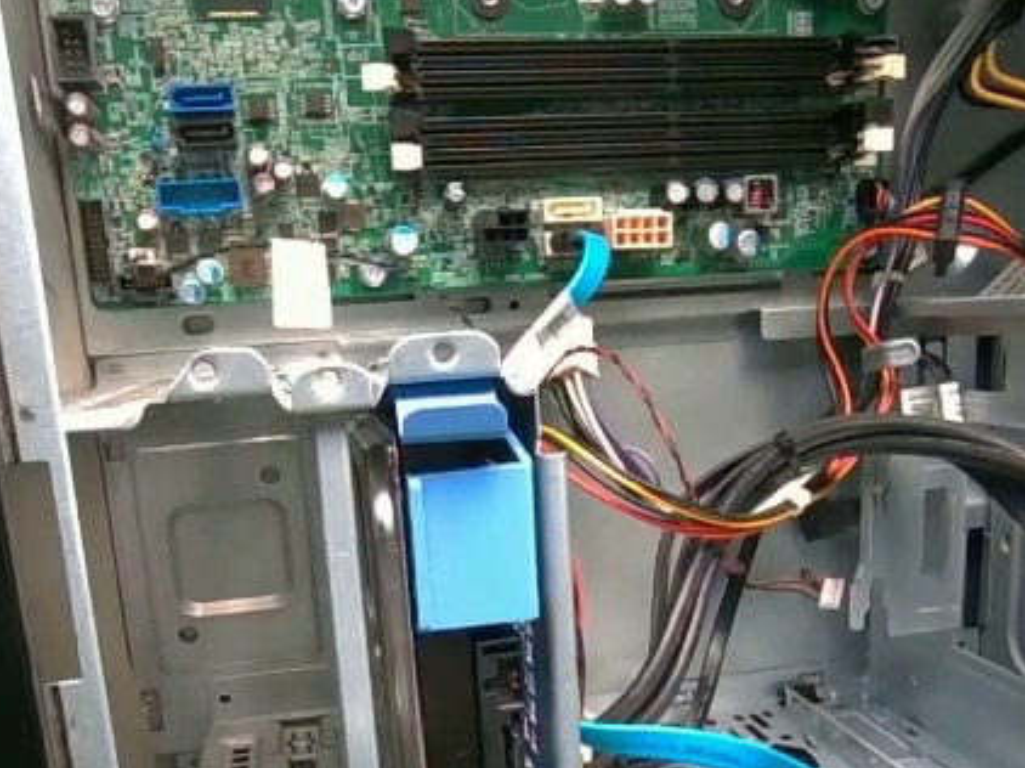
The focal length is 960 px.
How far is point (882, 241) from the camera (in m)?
0.304
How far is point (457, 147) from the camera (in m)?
0.277
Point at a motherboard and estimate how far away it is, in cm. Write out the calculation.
Position in the image: (435, 108)
Opposite edges: (61, 122), (882, 122)
Apparent span = 882 − 61 = 821 px
Real span ≈ 23.6 cm
Distance from the camera = focal length × real span / apparent span = 960 × 23.6 / 821 = 27.6 cm
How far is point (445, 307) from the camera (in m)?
0.298
